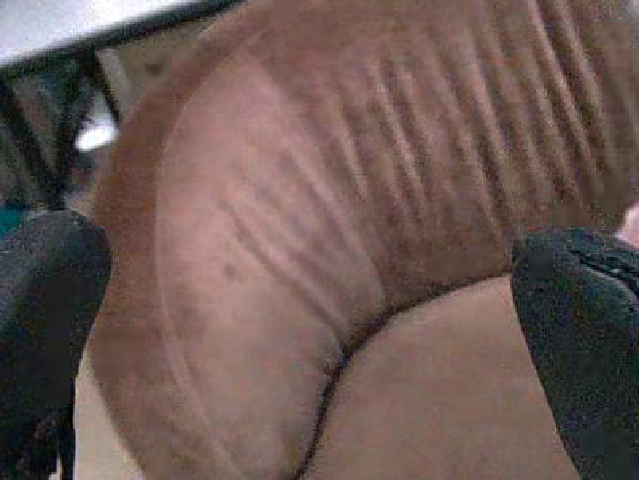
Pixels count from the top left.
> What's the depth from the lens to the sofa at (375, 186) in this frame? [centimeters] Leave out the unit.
69.3
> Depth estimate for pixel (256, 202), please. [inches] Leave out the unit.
24.2
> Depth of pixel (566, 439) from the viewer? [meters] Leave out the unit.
0.093
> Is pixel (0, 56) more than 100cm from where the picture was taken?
no
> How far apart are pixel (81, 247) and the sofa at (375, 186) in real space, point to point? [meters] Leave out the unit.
0.610
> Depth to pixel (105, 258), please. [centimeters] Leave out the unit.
10.5
